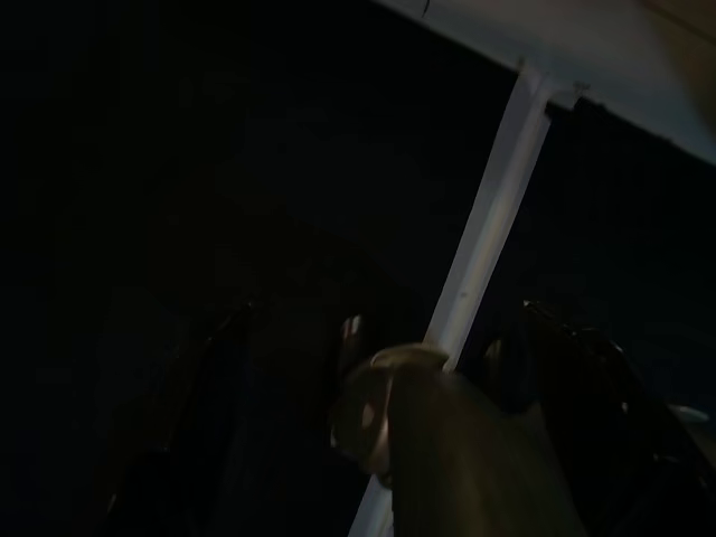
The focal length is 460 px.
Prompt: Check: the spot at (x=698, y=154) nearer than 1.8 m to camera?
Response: yep

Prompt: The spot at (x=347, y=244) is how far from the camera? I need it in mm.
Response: Seen from the camera, the spot at (x=347, y=244) lies at a depth of 662 mm.

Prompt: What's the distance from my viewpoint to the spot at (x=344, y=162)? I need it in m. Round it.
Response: From where the picture was taken, the spot at (x=344, y=162) is about 0.65 m away.

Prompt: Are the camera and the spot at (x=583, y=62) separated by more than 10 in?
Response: yep

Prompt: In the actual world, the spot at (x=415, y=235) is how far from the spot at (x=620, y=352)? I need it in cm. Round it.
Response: A straight line from the spot at (x=415, y=235) to the spot at (x=620, y=352) would be 60 cm long.

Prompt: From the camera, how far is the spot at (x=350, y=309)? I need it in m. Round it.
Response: Seen from the camera, the spot at (x=350, y=309) lies at a depth of 0.67 m.

